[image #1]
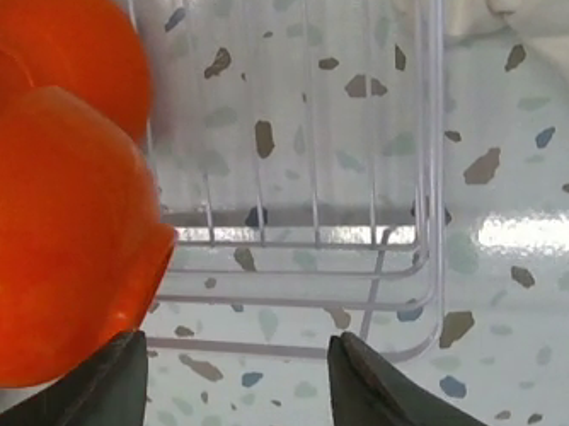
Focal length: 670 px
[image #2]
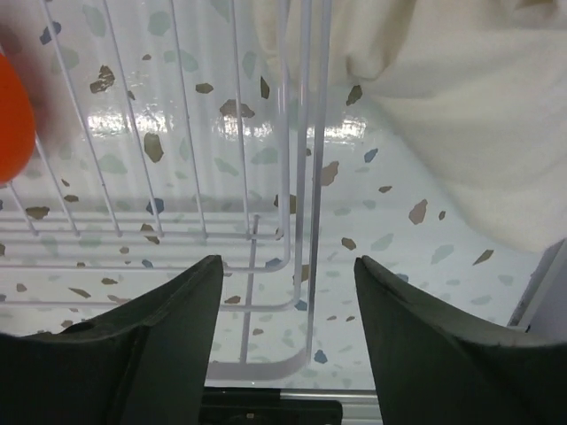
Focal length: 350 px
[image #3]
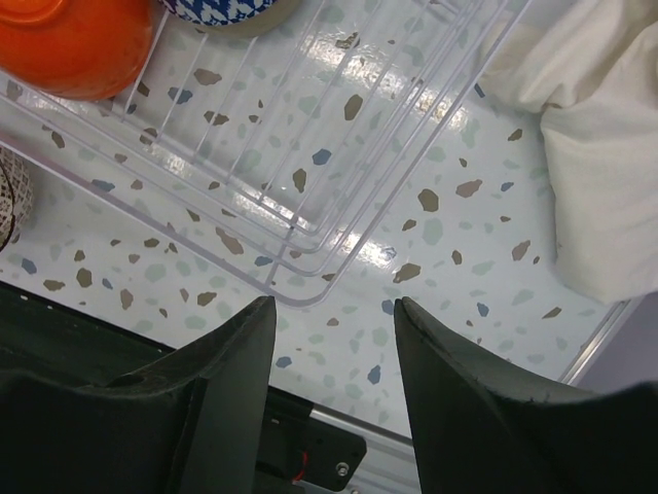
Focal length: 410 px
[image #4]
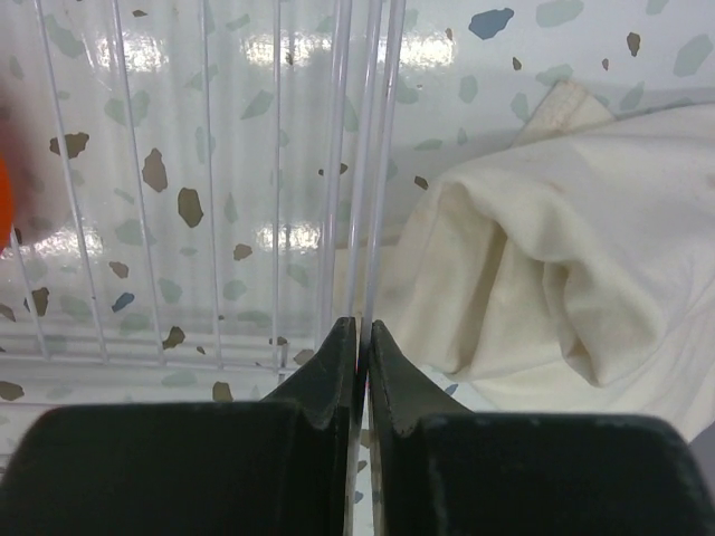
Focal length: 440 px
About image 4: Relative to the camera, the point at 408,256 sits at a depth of 0.16 m.
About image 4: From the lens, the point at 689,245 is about 0.15 m away.
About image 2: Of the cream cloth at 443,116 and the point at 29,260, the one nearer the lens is the cream cloth at 443,116.
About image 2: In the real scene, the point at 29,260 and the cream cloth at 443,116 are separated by 0.32 m, point to point.
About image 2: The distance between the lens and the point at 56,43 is 0.20 m.
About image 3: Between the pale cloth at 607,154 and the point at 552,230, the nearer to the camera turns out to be the pale cloth at 607,154.
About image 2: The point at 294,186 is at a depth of 0.24 m.
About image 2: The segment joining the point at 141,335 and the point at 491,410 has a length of 0.06 m.
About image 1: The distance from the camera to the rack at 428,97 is 0.35 m.
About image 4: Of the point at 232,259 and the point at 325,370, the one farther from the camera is the point at 232,259.
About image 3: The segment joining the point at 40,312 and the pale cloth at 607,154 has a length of 0.49 m.
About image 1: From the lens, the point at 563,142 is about 0.34 m away.
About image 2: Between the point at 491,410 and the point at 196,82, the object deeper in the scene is the point at 196,82.
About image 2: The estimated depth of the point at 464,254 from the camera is 0.27 m.
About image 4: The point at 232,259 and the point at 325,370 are 0.15 m apart.
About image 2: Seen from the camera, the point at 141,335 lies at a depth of 0.07 m.
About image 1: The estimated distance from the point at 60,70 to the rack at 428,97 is 0.18 m.
